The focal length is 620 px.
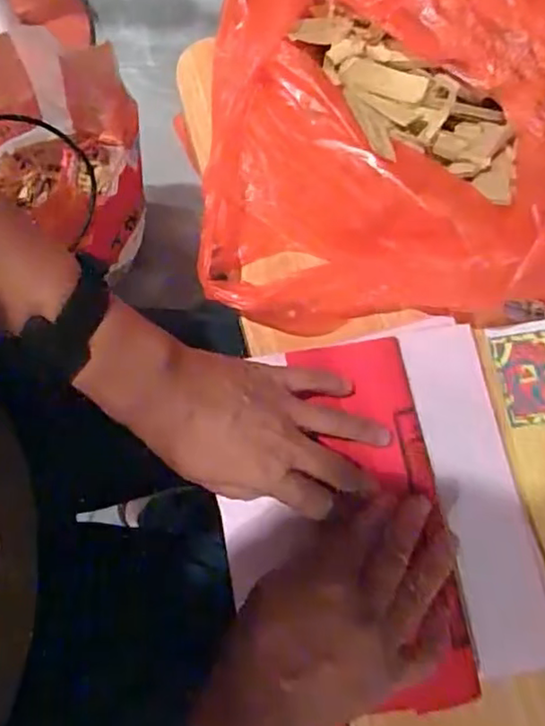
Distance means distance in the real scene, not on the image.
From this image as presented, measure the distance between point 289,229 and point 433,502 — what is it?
204mm

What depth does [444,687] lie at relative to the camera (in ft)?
1.397

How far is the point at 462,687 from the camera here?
0.431m

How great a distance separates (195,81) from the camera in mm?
455

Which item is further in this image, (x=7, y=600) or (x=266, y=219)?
(x=266, y=219)

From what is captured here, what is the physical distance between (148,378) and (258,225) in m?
0.176

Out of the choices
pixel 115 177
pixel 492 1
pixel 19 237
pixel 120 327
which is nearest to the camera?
pixel 19 237

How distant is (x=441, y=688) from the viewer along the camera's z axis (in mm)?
426

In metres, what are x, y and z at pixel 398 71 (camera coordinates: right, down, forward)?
(0.096, -0.222, 0.457)

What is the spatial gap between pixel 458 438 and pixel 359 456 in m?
0.078

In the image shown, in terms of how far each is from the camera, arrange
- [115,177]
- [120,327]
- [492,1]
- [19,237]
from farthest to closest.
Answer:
1. [115,177]
2. [492,1]
3. [120,327]
4. [19,237]

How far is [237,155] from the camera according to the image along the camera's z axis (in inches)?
18.03

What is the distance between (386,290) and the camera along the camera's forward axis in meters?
0.451

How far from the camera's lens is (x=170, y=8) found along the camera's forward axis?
1032 mm

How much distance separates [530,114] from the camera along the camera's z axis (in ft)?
1.461

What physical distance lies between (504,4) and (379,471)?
334 millimetres

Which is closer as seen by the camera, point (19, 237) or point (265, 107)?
point (19, 237)

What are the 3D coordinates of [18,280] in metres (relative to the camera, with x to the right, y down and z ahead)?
(-0.128, -0.041, 0.296)

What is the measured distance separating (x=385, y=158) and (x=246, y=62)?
12.7 centimetres

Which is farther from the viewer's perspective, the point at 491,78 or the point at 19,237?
the point at 491,78

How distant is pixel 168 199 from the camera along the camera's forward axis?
38.69 inches

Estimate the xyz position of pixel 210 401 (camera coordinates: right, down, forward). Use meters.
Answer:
(-0.038, 0.020, 0.371)

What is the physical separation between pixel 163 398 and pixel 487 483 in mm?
242
